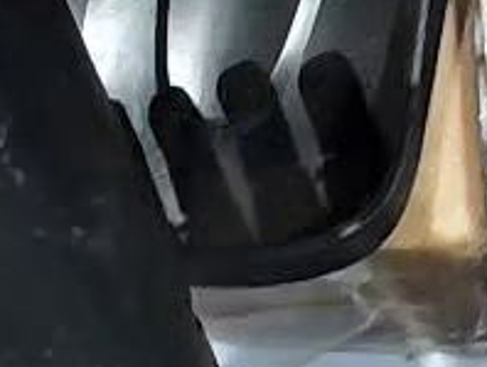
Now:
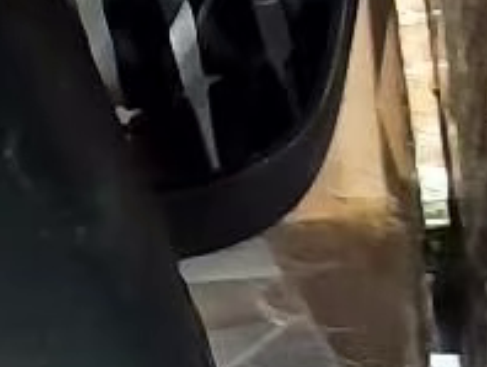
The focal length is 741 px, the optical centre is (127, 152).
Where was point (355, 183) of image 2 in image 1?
[439, 218]
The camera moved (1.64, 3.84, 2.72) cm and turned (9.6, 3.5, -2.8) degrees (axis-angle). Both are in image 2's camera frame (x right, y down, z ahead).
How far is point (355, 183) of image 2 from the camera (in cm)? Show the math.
In image 1: (439, 218)
Lens distortion: small
Corrected for the turn = (439, 218) rotated by (-9.6, -3.5, 2.8) degrees = (389, 358)
Shift in y = 358 - 183 = 175 px
Pixels from centre = 358 - 152 = 206 px
Depth = (focal length × move down - pixels from centre × move ahead) / shift = (741 × 3.84 - 206 × 2.72) / 175 = (2845.44 - 560.32) / 175 = 2285.12 / 175 = 13.1 cm
